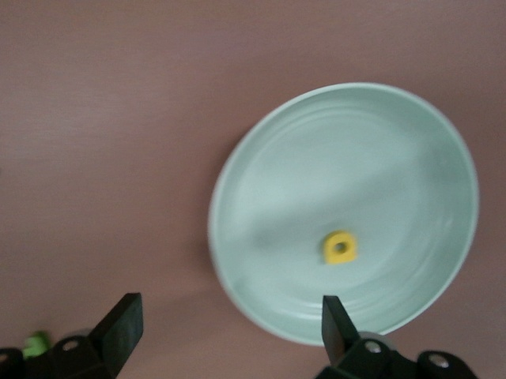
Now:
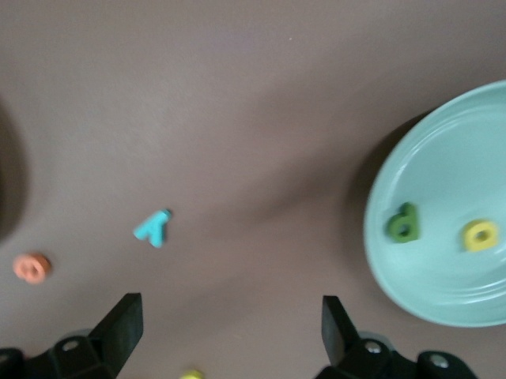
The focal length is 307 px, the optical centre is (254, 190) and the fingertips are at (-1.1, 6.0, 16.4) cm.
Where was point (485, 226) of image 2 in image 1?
[344, 237]
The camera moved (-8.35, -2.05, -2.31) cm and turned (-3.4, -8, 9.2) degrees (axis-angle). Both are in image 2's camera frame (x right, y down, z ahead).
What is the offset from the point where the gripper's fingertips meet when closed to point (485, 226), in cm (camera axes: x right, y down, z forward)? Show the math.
In image 1: (344, 237)
Lens distortion: small
With the camera's turn undone = (344, 237) rotated by (3.4, 8, -9.2) degrees = (397, 201)
Parallax in x = 397 − 485 = -88 px
Pixels from centre = 397 − 254 = 143 px
Depth = (focal length × move right − pixels from centre × move ahead) / parallax = (307 × (-8.35) − 143 × (-2.31)) / (-88) = (-2563.45 − (-330.33)) / (-88) = -2233.12 / (-88) = 25.4 cm
Right of the camera ≈ 19.3 cm
Down from the camera ≈ 3.0 cm
From the fingertips = (right, down, depth) − fingertips = (19.3, 3.0, 25.4) − (-1.1, 6.0, 16.4) = (20.4, -3.0, 9.0) cm
Between the fingers? no
